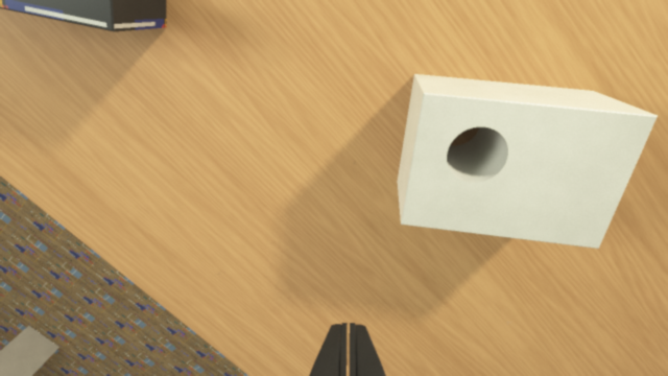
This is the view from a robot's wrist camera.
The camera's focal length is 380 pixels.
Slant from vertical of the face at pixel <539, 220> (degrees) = 90
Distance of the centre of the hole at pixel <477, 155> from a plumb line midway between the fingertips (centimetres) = 6.7
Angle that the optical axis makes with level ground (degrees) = 64
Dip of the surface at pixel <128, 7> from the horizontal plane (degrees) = 90
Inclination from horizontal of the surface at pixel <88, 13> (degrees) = 0
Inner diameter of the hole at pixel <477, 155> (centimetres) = 2.9
